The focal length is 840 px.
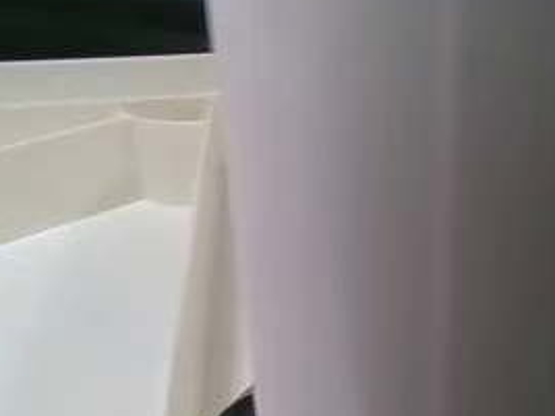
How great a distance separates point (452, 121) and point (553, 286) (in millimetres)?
11

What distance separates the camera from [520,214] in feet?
0.15

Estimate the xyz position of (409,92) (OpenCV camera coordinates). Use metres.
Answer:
(0.007, -0.006, 0.046)

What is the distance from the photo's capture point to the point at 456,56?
44 mm

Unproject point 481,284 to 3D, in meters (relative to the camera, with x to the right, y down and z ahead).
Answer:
(0.012, 0.004, 0.047)

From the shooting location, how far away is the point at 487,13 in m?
0.04

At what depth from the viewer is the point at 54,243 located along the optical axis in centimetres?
30.8

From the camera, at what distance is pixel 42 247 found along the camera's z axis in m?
0.30

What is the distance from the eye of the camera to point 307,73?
0.168 ft

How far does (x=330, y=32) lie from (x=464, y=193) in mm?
12

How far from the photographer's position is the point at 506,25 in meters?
0.04

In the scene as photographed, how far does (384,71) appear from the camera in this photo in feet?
0.15

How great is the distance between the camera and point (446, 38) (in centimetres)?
4.5

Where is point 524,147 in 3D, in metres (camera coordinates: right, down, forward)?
(0.013, -0.003, 0.044)
